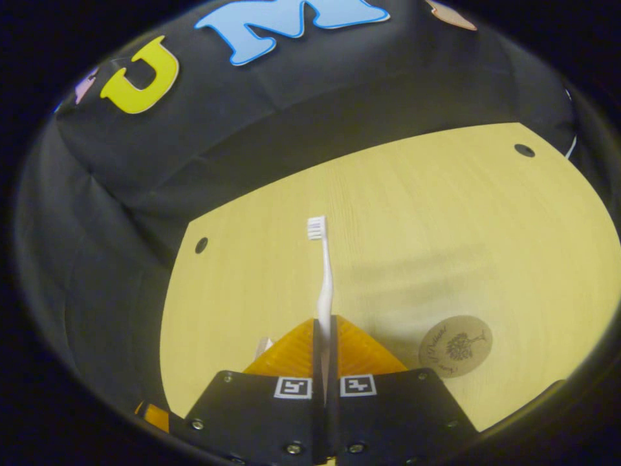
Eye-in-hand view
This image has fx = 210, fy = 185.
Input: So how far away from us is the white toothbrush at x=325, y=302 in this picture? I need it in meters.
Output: about 0.151 m
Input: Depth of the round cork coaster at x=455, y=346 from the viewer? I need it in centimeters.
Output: about 16.9 cm
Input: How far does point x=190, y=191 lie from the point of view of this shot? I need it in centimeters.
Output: about 63.0 cm
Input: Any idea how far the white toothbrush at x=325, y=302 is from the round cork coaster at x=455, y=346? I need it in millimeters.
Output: about 180 mm
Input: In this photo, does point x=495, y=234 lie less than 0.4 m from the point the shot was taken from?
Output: yep
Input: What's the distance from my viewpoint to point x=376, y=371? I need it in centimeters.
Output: about 7.5 cm
